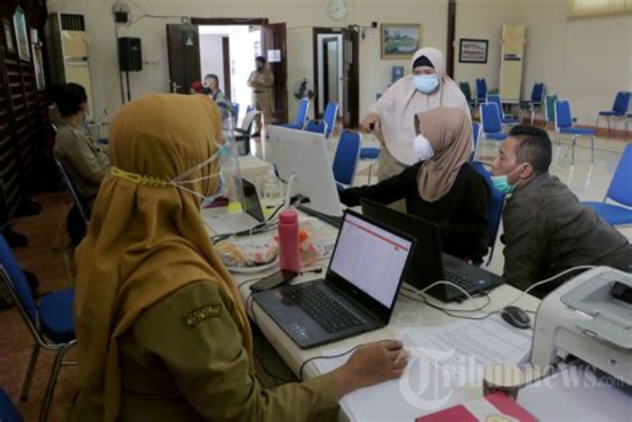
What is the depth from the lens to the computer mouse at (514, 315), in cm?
135.9
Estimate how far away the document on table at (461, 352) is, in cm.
126.2
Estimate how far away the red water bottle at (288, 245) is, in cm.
167.2
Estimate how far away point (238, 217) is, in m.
2.26
